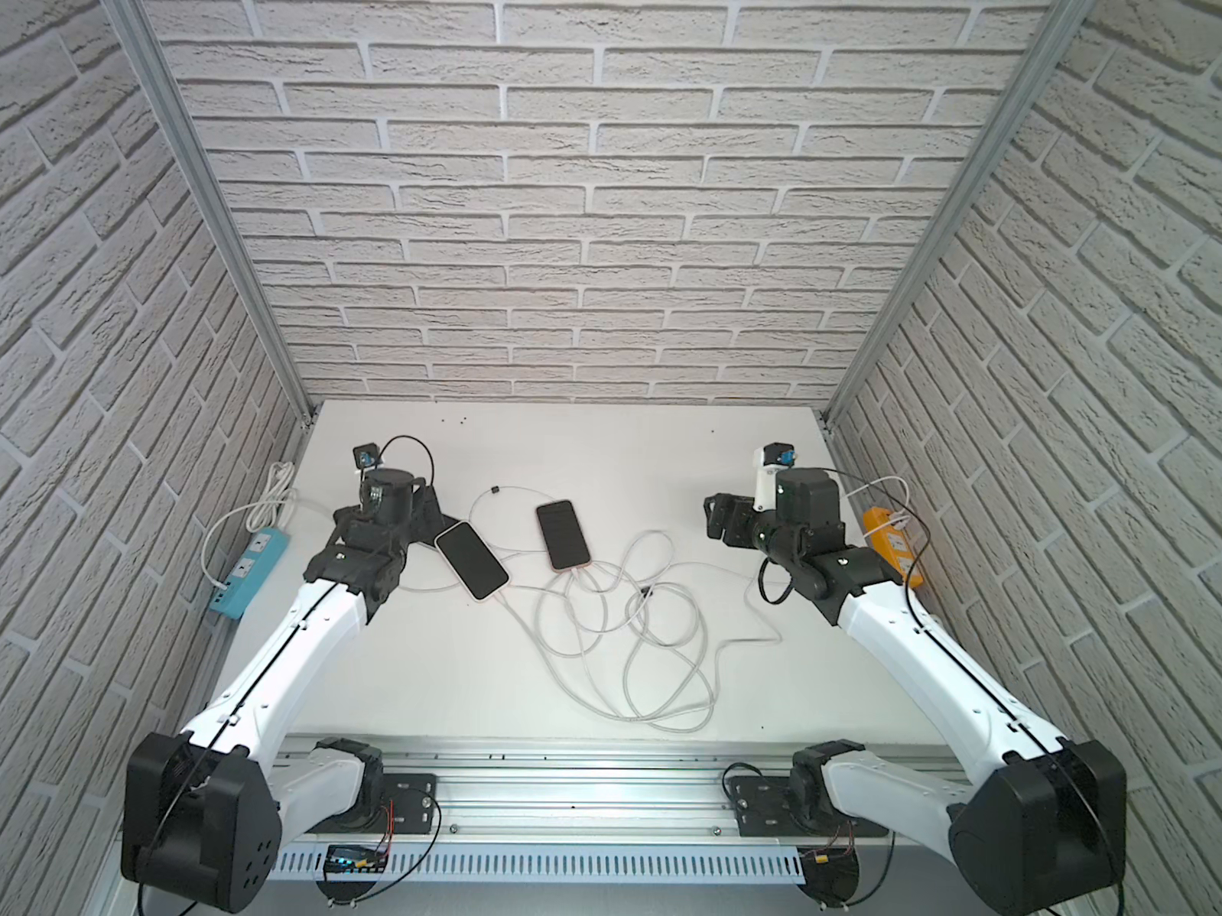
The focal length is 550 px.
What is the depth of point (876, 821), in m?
0.576
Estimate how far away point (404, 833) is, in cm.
73.8
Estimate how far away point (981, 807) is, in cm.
41.7
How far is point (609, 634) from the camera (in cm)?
90.8
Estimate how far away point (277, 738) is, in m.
0.444
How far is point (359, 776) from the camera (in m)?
0.633
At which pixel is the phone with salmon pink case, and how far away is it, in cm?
(566, 547), 99.1 cm
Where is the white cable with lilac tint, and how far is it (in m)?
(493, 488), 1.090 m
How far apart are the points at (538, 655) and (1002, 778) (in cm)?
59.1
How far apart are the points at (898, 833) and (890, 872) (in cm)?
23.9
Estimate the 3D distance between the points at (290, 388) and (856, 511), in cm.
119.4
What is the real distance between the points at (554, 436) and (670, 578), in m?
0.409
